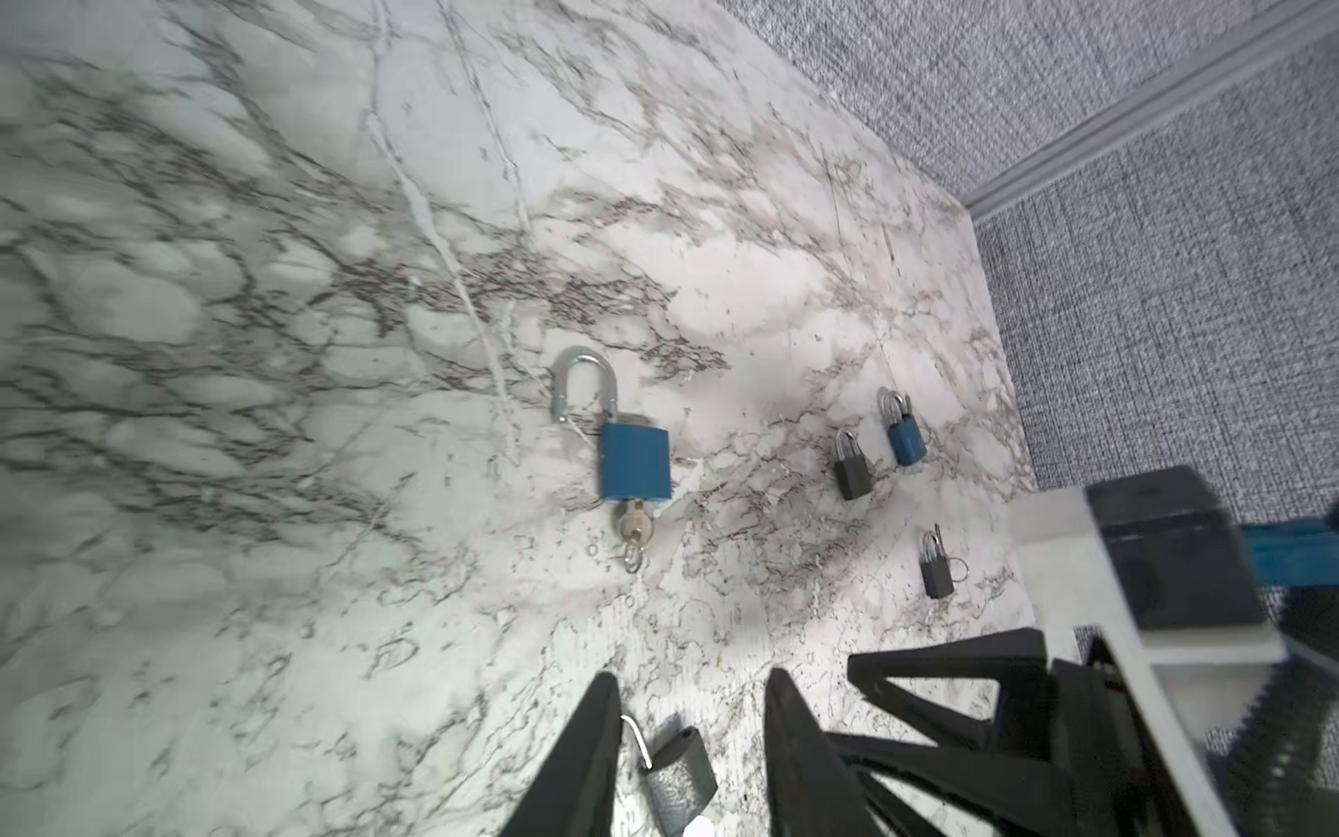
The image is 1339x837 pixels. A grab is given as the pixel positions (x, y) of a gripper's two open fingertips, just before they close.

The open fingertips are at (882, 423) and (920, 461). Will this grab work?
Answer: Yes

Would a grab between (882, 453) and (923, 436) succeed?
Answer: Yes

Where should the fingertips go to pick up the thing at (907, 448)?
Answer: [[879, 405], [917, 486]]

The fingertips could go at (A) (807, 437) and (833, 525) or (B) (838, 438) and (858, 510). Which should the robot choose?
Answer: B

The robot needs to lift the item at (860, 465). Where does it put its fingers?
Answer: [[845, 437], [849, 520]]

